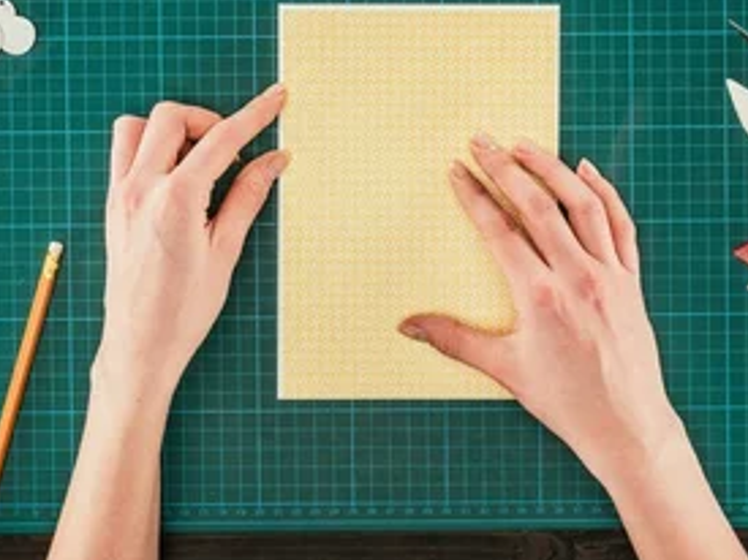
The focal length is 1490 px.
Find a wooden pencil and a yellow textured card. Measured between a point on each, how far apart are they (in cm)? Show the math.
Wooden pencil: at (12, 403), depth ≈ 78.9 cm
Yellow textured card: at (395, 186), depth ≈ 79.0 cm
Difference across the image ≈ 23.3 cm
Depth difference = 79.0 - 78.9 = 0.1 cm
Total distance = √(difference across the image² + depth difference²) = √(23.3² + 0.1²) = 23.3 cm
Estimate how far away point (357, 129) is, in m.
0.789
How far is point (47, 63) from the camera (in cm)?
79.3
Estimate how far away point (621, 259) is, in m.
0.783
